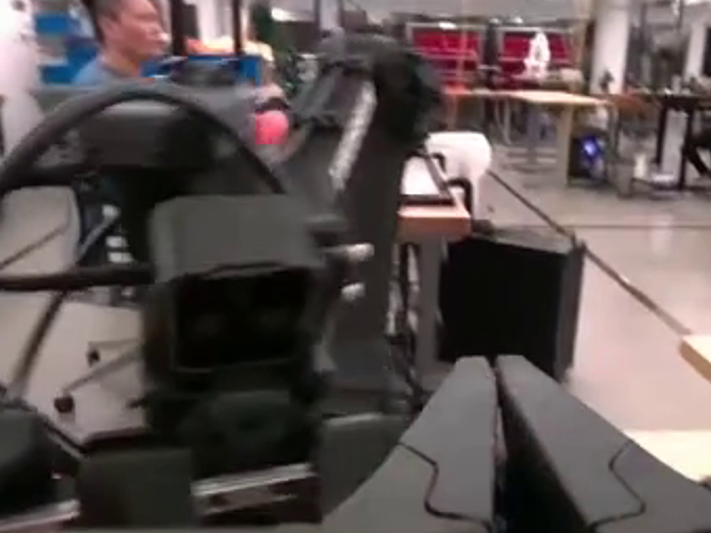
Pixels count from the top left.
the spot at column 11, row 21 z-depth: 4.6 metres.
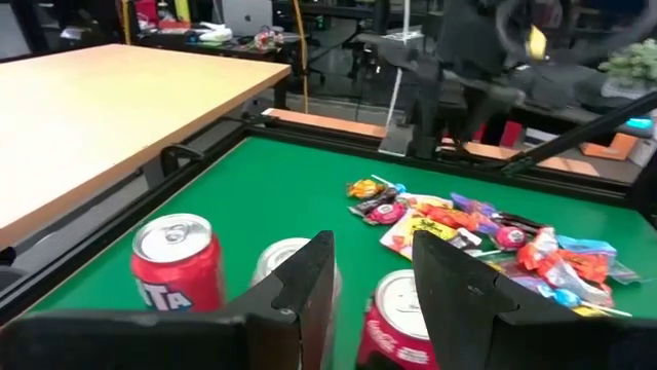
the spot at column 600, row 121 z-depth: 0.5 metres.
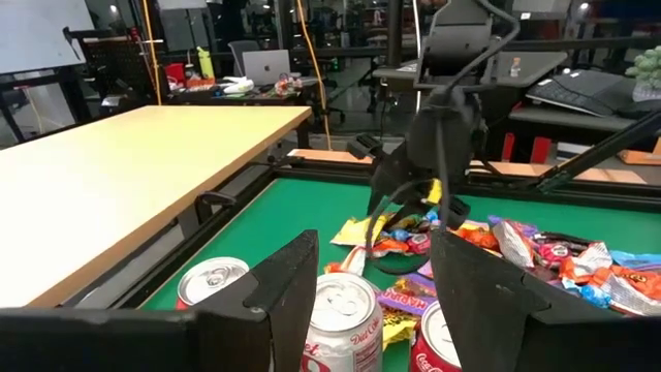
the spot at column 22, row 39 z-depth: 3.0 metres.
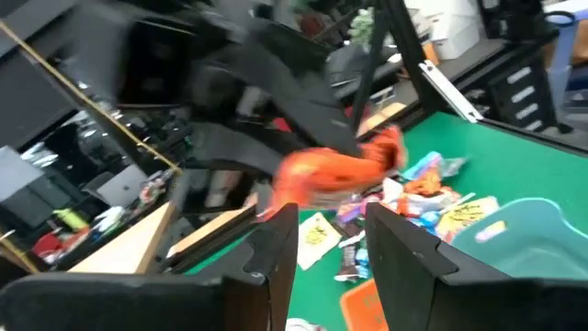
the spot at column 346, row 217 z-depth: 0.5 metres.
